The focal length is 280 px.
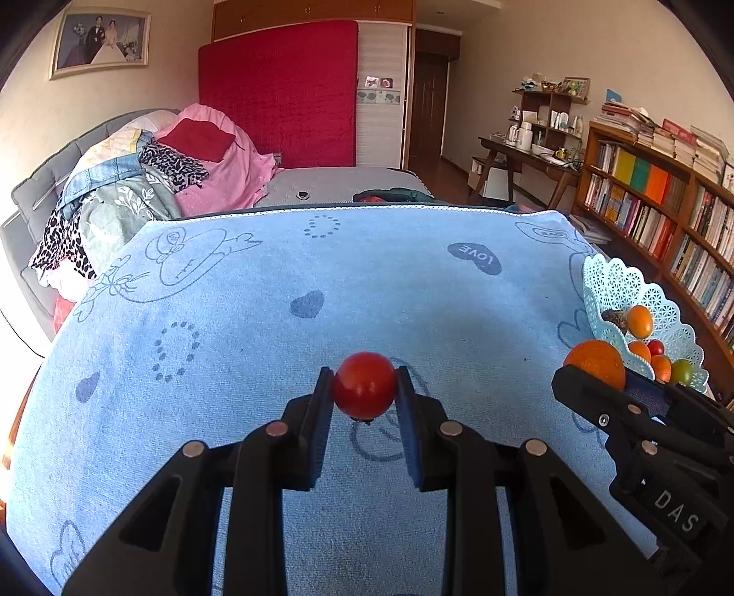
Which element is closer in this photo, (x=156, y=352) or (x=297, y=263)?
(x=156, y=352)

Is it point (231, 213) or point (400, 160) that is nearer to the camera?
point (231, 213)

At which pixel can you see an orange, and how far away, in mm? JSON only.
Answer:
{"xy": [595, 362], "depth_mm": 96}

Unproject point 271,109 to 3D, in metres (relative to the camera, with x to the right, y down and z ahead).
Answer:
(-0.954, -2.001, 2.295)

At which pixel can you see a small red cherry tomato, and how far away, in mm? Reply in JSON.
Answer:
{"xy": [364, 385], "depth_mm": 107}

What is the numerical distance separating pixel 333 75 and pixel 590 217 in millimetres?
2583

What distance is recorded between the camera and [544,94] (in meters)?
1.423

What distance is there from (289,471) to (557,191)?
1904mm

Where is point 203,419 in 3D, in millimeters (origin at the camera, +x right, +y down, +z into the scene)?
(-111, 81, 161)

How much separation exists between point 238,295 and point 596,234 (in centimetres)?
184.7

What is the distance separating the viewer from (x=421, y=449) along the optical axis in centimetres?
7.2

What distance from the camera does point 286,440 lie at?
0.074m

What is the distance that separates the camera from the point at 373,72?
2.353 m

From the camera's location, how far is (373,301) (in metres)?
0.262

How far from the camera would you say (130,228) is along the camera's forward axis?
2.029 ft

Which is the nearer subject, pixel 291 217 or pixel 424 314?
pixel 424 314

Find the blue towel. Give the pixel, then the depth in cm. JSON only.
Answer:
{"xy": [285, 330], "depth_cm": 22.8}

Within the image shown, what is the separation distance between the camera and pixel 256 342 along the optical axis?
0.216 meters

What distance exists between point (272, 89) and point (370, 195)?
2413 millimetres

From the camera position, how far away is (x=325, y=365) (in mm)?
207
